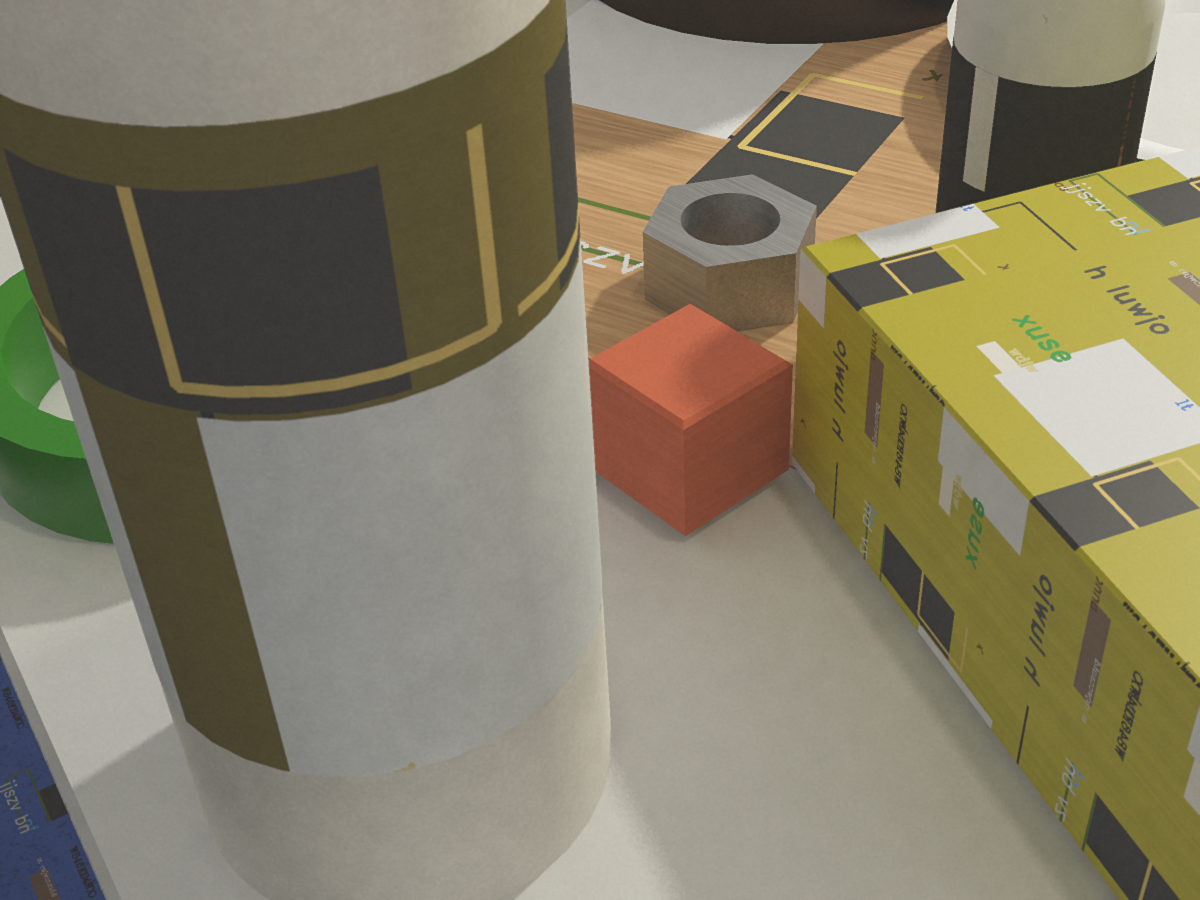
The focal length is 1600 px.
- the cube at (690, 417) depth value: 12.6 inches
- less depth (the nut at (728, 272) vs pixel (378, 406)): pixel (378, 406)
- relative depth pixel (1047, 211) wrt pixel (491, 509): 4.0 inches
